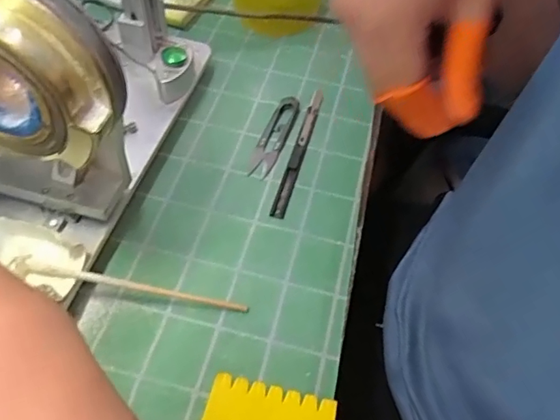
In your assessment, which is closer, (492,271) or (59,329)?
(59,329)

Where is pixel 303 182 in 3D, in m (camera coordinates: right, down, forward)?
(0.020, -0.024, 0.445)

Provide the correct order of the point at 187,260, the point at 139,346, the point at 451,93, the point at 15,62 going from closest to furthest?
1. the point at 15,62
2. the point at 451,93
3. the point at 139,346
4. the point at 187,260

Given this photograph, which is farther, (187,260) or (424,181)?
(424,181)

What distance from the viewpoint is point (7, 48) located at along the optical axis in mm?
247

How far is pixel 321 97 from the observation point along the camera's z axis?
506 mm

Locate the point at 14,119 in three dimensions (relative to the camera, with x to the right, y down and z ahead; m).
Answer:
(-0.157, -0.054, 0.301)

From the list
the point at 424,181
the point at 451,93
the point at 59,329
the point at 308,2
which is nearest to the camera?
the point at 59,329

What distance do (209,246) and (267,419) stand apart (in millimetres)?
142

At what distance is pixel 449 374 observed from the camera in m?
0.379

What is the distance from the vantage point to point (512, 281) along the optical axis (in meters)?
0.308

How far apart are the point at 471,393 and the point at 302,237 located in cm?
16.6

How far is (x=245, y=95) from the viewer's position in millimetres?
505

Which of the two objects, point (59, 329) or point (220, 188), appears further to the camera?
point (220, 188)

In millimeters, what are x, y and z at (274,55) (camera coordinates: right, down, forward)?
(-6, -164, 539)

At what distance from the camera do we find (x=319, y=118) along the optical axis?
19.40 inches

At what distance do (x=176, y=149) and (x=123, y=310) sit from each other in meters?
0.157

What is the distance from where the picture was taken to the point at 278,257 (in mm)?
400

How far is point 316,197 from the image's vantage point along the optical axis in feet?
1.425

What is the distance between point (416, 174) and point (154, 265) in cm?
37.2

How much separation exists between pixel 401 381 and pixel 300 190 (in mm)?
180

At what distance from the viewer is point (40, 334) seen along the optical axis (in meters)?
0.206

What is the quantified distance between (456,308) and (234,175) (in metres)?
0.210
